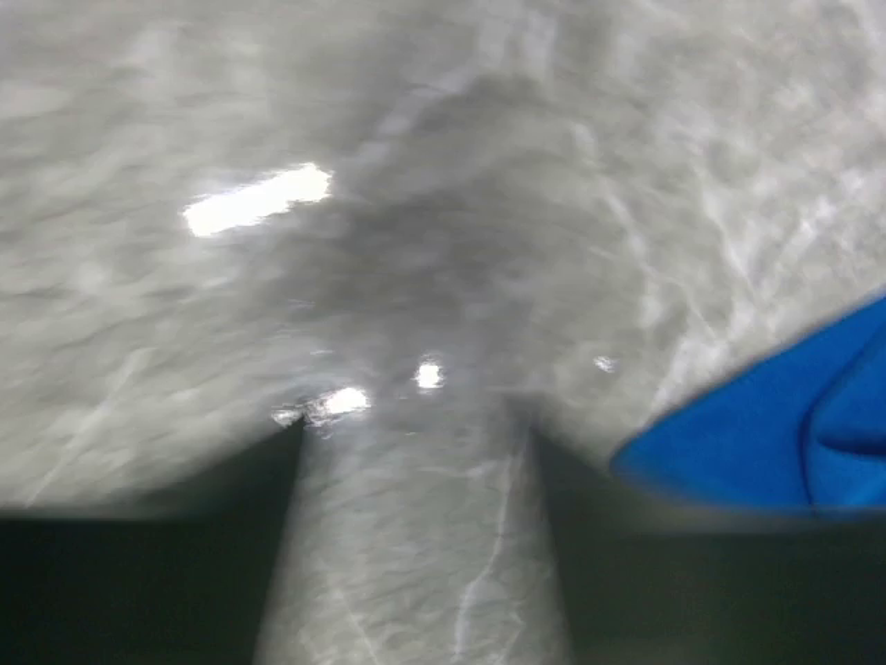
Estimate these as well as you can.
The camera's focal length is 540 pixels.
remaining end effector advance to the blue cloth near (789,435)? A rough figure will do. -> About 39 millimeters.
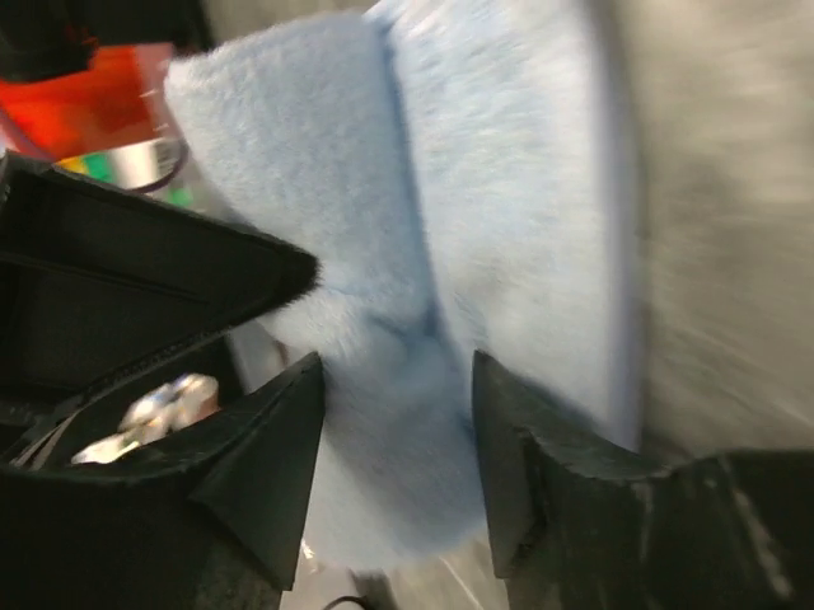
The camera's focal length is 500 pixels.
remaining end effector advance to the pale sky blue towel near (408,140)? A rough figure will do. -> About 43 millimeters.
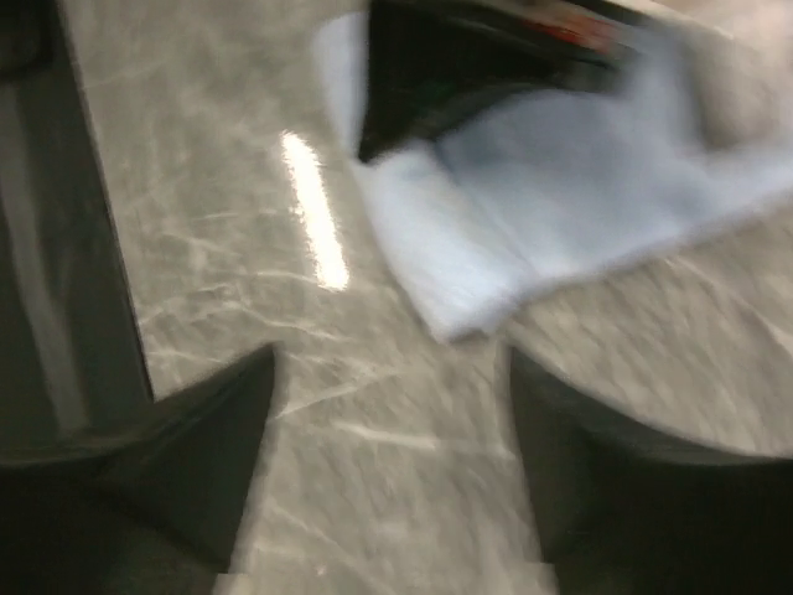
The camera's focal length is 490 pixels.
remaining end effector advance to the pale sky blue towel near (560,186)? A rough figure will do. -> About 133 millimeters.
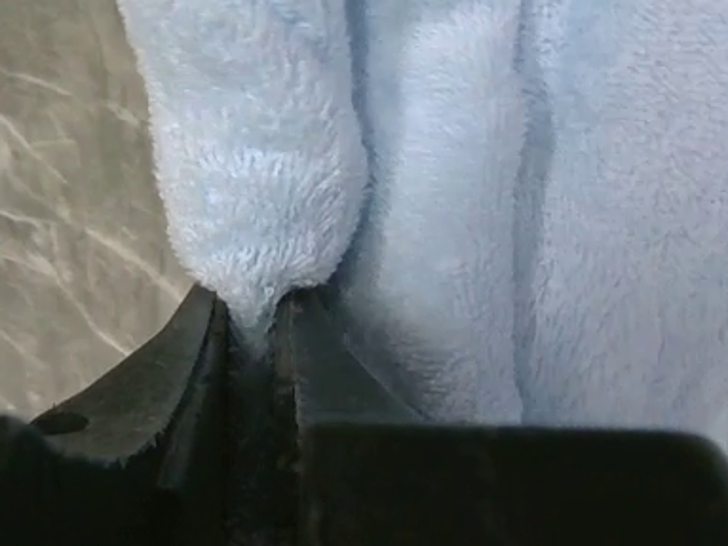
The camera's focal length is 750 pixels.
remaining end effector advance to the blue towel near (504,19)? A rough figure will do. -> About 17 millimeters.
